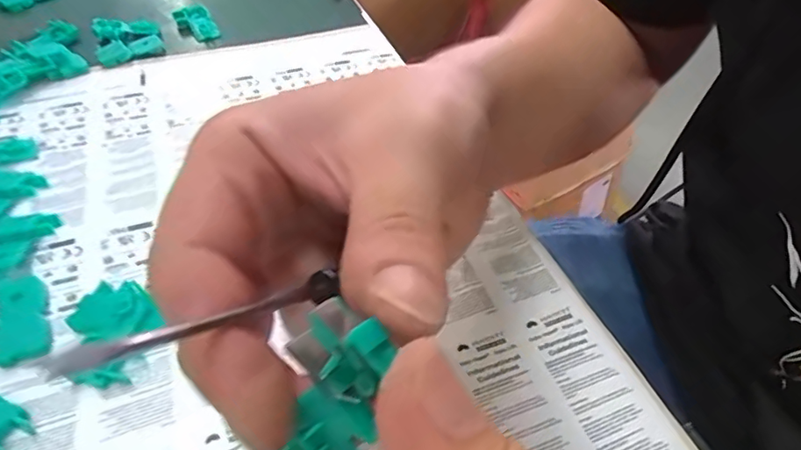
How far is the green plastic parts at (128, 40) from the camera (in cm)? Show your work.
Endpoints: (96, 50), (165, 50)
True span ~ 5.2 cm
Span in pixels = 165 - 96 = 69 px
Focal length ~ 540 px
Distance = focal length * true span / span in pixels = 540 * 5.2 / 69 = 40.7 cm
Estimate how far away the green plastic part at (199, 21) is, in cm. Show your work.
Endpoints: (187, 5), (206, 43)
True span ~ 3.3 cm
Span in pixels = sqrt((206 - 187)**2 + (43 - 5)**2) = 42 px
Distance = focal length * true span / span in pixels = 540 * 3.3 / 42 = 42.4 cm
